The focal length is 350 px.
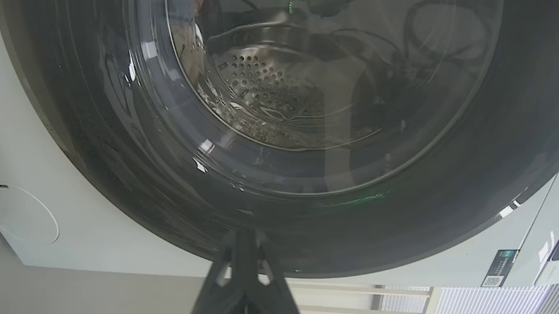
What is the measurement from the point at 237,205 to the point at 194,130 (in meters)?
0.089

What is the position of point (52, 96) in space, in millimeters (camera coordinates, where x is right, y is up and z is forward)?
(-193, 52, 280)

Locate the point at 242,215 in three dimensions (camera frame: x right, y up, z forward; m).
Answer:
(-0.038, -0.060, 0.350)

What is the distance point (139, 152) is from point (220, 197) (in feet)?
0.299

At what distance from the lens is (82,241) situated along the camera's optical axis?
427mm

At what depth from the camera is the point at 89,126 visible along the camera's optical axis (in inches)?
11.68

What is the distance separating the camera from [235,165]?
35.4cm

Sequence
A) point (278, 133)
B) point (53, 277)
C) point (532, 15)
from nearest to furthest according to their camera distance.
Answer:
point (532, 15), point (278, 133), point (53, 277)

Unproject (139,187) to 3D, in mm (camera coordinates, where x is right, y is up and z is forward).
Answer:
(-139, -31, 334)

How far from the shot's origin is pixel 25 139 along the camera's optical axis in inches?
13.72

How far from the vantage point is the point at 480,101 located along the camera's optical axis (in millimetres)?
296

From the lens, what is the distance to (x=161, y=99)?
32.7 cm

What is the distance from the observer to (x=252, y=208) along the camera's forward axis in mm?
350

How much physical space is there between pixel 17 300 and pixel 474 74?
649 millimetres

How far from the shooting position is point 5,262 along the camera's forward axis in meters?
0.456

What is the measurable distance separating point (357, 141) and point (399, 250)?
0.381 feet

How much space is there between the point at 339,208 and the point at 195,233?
149mm

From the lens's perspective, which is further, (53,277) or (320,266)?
(53,277)

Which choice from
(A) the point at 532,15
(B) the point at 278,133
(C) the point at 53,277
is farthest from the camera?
(C) the point at 53,277

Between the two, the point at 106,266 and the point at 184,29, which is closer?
the point at 184,29

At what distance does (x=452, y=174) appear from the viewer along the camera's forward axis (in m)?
0.314

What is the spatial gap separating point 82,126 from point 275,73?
0.182 m

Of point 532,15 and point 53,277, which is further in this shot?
point 53,277
